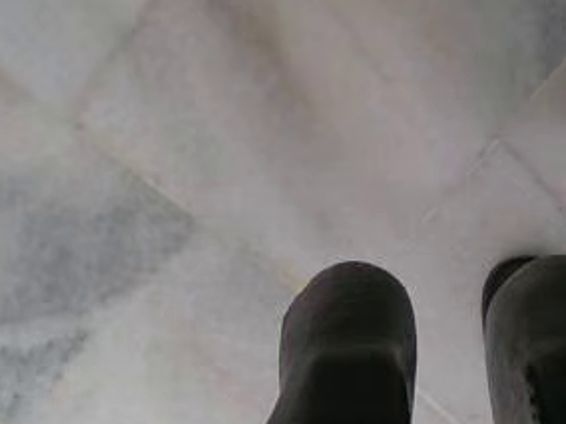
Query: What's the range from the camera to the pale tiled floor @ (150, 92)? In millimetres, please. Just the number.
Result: 628
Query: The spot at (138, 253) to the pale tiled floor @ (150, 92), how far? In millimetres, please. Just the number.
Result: 122
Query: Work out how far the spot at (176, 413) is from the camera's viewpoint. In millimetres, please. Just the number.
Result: 637
